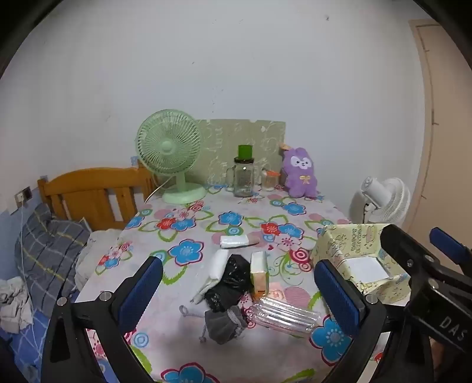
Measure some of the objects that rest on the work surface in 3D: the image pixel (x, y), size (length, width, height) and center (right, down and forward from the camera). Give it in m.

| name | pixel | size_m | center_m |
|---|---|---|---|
| gray drawstring pouch | [222, 327] | [0.052, 0.044, 0.039] | [-0.016, 0.191, 0.205] |
| clear plastic packet | [268, 312] | [0.124, 0.039, 0.034] | [0.078, 0.190, 0.214] |
| small orange box | [259, 274] | [0.055, 0.028, 0.082] | [0.036, 0.143, 0.268] |
| white plastic roll | [216, 267] | [0.080, 0.042, 0.081] | [-0.033, 0.146, 0.261] |

